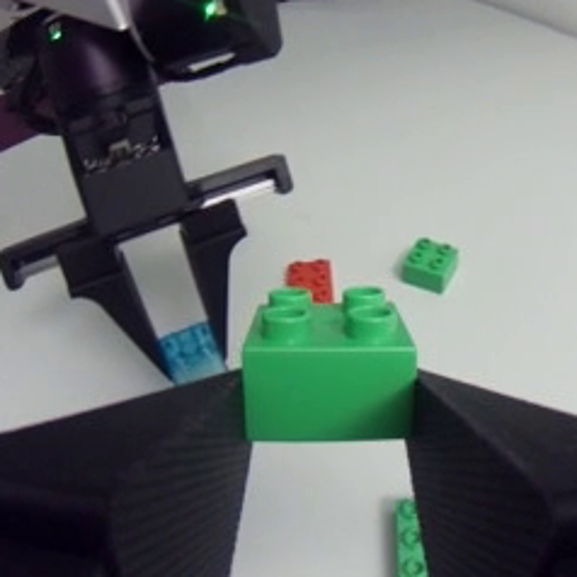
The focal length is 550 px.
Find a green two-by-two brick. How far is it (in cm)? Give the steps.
Location: (330, 367)
Edge pixels: (241, 364), (415, 364)
Span in pixels = 415 − 241 = 174 px
Physical span ≈ 3.2 cm
Distance = focal length × physical span / span in pixels = 550 × 3.2 / 174 = 10.1 cm
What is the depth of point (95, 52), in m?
0.227
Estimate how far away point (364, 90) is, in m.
0.648
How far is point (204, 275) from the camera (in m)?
0.277
